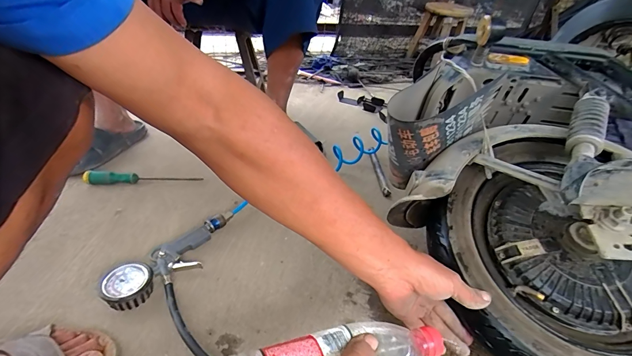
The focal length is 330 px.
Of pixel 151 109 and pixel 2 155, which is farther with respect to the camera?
pixel 151 109

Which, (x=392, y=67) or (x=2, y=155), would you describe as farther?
(x=392, y=67)

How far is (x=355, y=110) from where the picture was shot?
1206 mm

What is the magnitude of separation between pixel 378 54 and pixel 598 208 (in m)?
1.545

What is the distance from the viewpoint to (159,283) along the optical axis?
20.92 inches

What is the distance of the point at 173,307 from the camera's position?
1.587ft

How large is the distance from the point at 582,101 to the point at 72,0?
1.908ft

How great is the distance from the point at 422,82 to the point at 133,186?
63.0cm

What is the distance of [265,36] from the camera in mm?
812

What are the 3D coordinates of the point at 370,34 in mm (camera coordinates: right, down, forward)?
(308, -801, 1864)

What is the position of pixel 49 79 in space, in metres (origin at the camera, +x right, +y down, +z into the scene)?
(-0.164, -0.060, 0.205)

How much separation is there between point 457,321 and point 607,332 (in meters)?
0.158

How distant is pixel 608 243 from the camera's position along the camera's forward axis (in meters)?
0.362

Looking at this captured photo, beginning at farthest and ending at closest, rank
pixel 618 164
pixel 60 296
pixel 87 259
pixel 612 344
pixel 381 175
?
pixel 381 175, pixel 87 259, pixel 60 296, pixel 612 344, pixel 618 164

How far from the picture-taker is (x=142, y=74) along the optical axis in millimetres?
223

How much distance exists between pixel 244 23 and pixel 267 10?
0.093 metres

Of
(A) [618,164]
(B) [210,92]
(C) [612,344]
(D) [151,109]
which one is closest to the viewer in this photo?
(D) [151,109]

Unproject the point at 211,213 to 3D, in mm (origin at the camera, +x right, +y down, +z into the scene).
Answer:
(-217, 73, 691)

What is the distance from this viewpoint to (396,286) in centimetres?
34.8

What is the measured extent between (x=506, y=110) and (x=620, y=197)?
0.875ft

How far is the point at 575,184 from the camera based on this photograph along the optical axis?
13.80 inches

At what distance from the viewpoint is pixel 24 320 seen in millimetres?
475

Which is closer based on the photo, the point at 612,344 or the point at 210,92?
the point at 210,92
